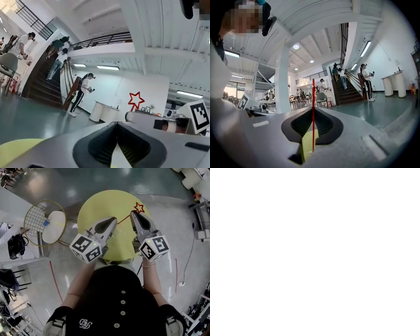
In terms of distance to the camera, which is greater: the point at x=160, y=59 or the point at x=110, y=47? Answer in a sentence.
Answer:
Of the point at x=160, y=59 and the point at x=110, y=47, the one sitting further away is the point at x=110, y=47.
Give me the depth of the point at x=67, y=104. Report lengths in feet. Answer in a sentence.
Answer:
By my estimate, the point at x=67, y=104 is 8.1ft from the camera.
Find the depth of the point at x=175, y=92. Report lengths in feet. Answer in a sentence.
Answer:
The estimated depth of the point at x=175, y=92 from the camera is 9.2ft.
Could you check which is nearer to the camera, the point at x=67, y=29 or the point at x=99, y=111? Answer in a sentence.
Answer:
Of the point at x=67, y=29 and the point at x=99, y=111, the camera is closer to the point at x=99, y=111.
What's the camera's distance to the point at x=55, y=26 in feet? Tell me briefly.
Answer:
The point at x=55, y=26 appears at a camera distance of 17.5ft.
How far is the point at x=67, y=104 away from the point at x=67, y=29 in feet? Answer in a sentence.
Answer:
The actual distance between the point at x=67, y=104 and the point at x=67, y=29 is close to 20.4ft.
